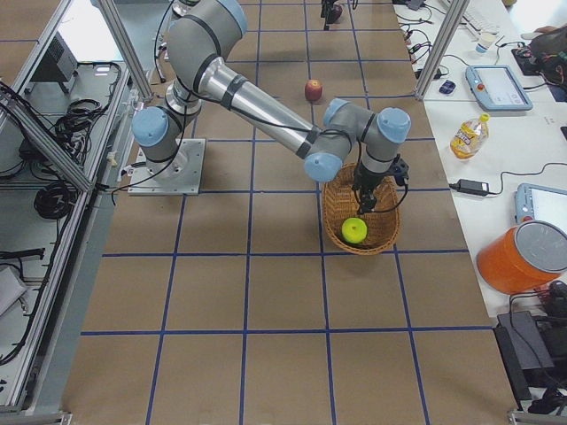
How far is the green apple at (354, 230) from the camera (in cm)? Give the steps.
Actual size ≈ 7.8 cm
Edge pixels: (342, 230), (367, 230)
Size in the image = 367 - 342 = 25 px
Focal length ≈ 330 px
Distance = focal length × actual size / size in the image = 330 × 7.8 / 25 = 103.0 cm
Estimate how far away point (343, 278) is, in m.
1.023
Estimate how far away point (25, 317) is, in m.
1.616
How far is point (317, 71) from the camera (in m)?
1.502
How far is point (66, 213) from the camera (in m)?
1.872
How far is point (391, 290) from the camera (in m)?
1.002
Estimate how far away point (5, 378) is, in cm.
146.7
